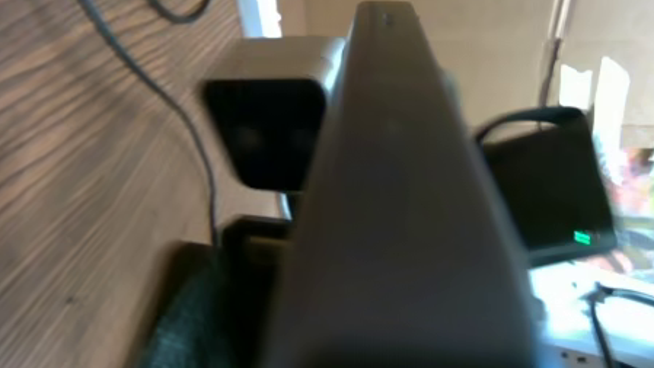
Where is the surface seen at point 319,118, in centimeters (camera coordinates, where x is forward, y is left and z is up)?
(13.1, 0.2, 1.8)

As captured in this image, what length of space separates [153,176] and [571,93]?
0.778m

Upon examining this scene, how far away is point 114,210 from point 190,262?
0.137 meters

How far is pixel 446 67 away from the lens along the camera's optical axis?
2.776ft

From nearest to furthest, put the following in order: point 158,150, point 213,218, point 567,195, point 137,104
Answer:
point 567,195 < point 137,104 < point 158,150 < point 213,218

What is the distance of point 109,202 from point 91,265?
3.7 centimetres

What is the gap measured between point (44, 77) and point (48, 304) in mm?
106

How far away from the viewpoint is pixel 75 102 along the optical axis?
0.803 feet

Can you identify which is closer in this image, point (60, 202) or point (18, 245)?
point (18, 245)

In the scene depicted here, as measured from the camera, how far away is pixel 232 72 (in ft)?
0.435

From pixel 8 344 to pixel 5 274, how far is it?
0.030 metres

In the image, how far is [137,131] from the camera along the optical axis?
0.303m

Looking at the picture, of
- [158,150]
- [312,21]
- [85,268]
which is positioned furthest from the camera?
[312,21]

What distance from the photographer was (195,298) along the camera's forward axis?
6.14 inches

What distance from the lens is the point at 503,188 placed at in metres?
0.203

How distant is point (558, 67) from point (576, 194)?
2.381 feet

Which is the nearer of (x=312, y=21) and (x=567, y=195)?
(x=567, y=195)

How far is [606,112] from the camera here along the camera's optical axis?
33.91 inches

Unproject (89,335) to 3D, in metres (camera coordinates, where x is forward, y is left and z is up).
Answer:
(0.252, 0.126, -0.081)

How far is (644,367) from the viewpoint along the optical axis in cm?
33.7

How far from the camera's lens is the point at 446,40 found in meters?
0.821

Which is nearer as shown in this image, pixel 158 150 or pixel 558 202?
pixel 558 202

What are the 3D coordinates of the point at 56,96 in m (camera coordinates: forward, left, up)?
(0.231, 0.129, 0.041)
